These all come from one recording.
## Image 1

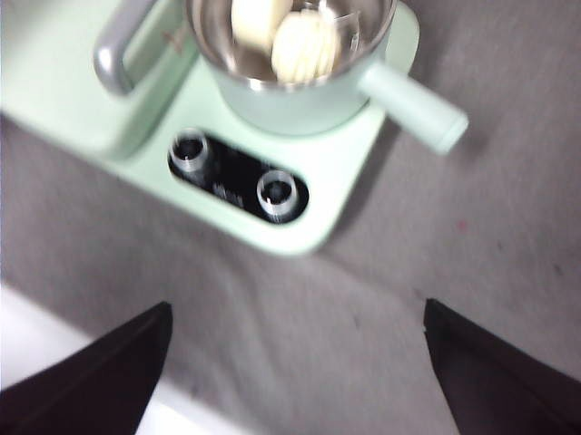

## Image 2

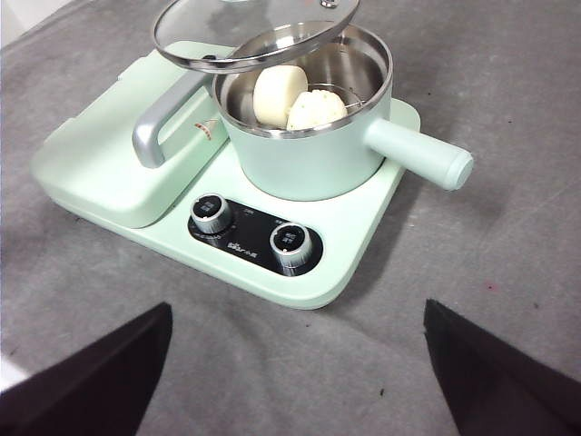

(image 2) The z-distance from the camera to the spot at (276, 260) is 34.2 cm.
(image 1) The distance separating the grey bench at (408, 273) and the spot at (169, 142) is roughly 25.1 cm.
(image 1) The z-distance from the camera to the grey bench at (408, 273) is 38.2 cm.
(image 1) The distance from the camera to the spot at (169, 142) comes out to 37.1 cm.
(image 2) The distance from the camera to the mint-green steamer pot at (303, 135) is 31.5 cm.
